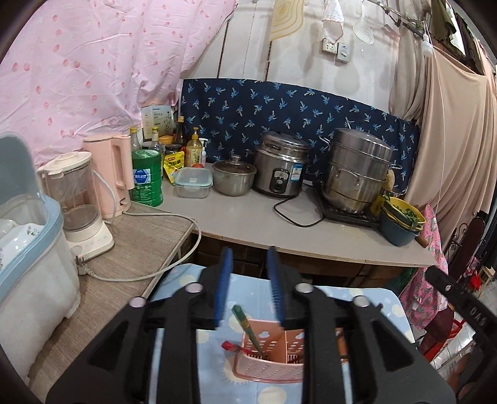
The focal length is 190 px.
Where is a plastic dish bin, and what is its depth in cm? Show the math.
Location: (194, 183)
Opposite edges: (174, 181), (212, 183)
Apparent size = √((212 - 174)² + (183 - 181)²) = 38 px
Real size ≈ 14.4 cm
Depth = focal length × real size / apparent size = 190 × 14.4 / 38 = 72.0 cm
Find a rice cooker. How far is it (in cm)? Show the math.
Location: (282, 156)
Opposite edges: (255, 159), (305, 168)
Apparent size = √((305 - 255)² + (168 - 159)²) = 51 px
Real size ≈ 21.9 cm
Depth = focal length × real size / apparent size = 190 × 21.9 / 51 = 81.6 cm
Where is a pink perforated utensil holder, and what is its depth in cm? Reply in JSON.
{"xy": [282, 345], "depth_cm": 22.1}
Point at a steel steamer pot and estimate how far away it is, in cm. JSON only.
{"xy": [359, 159], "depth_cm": 61.1}
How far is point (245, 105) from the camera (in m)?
0.926
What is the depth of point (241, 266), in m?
0.754
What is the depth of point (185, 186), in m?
0.678
